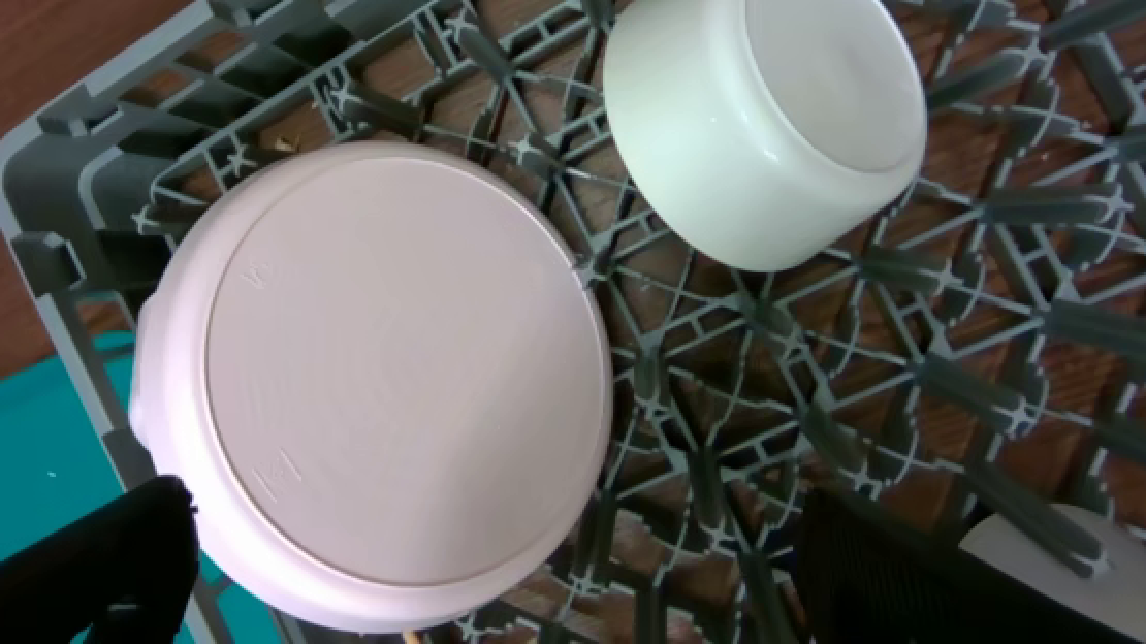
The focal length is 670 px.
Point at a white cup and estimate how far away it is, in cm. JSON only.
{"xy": [769, 104], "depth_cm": 19.8}
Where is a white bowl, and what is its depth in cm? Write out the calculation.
Location: (368, 409)
Endpoints: (254, 176), (500, 594)
Size in pixels = √((500 - 254)² + (594 - 176)²) = 485 px
True size ≈ 16.7 cm
Distance = focal length · true size / size in pixels = 670 · 16.7 / 485 = 23.1 cm
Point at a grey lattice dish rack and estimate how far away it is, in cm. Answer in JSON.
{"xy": [855, 372], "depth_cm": 30.1}
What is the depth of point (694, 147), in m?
0.210
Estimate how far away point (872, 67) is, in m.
0.220
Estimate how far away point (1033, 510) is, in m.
0.245
